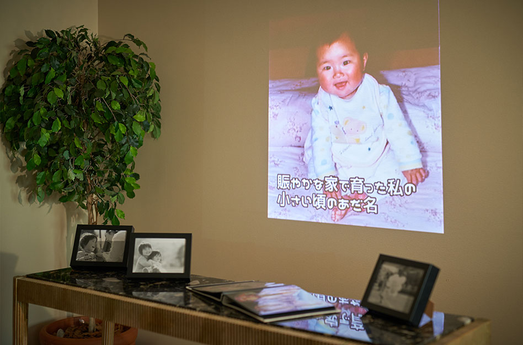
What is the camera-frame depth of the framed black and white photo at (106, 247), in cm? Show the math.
Opposite edges: (72, 247), (128, 247)
True span parallel to the image plane ≈ 24.9 cm
Span in pixels = 128 - 72 = 56 px
Focal length ≈ 500 px
Depth = focal length · true span / span in pixels = 500 · 24.9 / 56 = 222.3 cm
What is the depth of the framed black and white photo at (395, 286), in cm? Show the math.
Opposite edges: (410, 259), (388, 319)
True span parallel to the image plane ≈ 19.5 cm
Span in pixels = √((410 - 388)² + (319 - 259)²) = 64 px
Depth = focal length · true span / span in pixels = 500 · 19.5 / 64 = 152.3 cm
